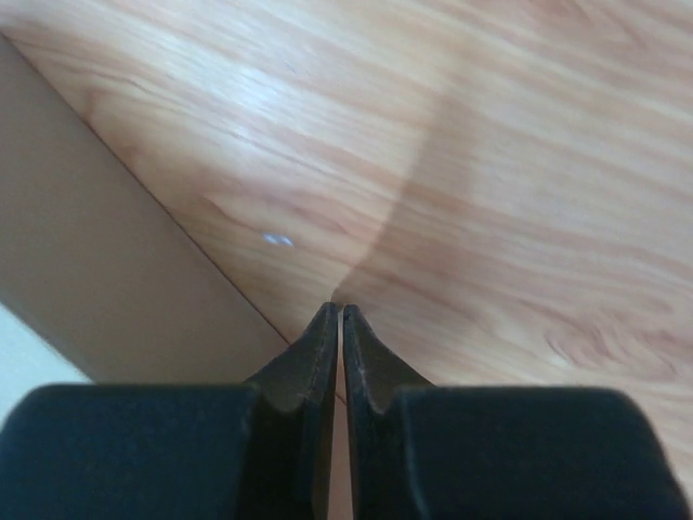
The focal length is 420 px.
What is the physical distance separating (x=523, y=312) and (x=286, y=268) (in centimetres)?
8.2

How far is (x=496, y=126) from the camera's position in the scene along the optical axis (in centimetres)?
11.3

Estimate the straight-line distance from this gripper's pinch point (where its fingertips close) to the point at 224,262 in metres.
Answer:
0.040

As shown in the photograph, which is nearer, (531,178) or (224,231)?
(531,178)

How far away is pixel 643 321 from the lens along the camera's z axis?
0.136 meters

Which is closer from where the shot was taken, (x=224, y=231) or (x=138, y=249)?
(x=138, y=249)

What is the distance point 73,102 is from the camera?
0.418 ft

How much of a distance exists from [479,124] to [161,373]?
0.350 ft

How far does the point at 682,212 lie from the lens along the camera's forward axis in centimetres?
11.7

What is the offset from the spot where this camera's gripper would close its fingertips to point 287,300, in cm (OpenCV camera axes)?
(-1.4, -0.4, 0.4)

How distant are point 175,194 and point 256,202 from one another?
27mm

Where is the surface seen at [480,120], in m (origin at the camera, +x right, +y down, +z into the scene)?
(0.037, -0.037, 0.113)

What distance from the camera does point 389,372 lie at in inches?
3.41

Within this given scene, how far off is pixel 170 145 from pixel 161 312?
0.052 m

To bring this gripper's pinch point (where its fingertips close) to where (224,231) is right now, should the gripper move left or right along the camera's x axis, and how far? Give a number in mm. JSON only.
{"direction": "left", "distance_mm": 34}

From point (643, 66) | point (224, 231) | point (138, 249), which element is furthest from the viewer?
point (224, 231)

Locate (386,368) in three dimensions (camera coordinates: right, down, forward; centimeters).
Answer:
(0.9, 2.3, 8.8)

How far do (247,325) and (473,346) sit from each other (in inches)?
3.18

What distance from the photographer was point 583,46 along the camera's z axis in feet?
0.332

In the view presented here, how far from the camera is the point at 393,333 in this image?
0.154 metres

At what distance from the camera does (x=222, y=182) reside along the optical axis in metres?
0.134

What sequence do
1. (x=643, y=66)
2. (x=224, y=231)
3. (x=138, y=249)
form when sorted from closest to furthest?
(x=643, y=66), (x=138, y=249), (x=224, y=231)

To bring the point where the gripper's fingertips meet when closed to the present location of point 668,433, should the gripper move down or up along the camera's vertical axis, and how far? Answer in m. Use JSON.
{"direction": "down", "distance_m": 0.047}

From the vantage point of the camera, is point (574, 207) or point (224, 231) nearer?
point (574, 207)

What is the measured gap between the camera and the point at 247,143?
0.414 feet

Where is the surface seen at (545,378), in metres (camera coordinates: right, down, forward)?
(0.074, 0.044, 0.154)

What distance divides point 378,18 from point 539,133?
5.2cm
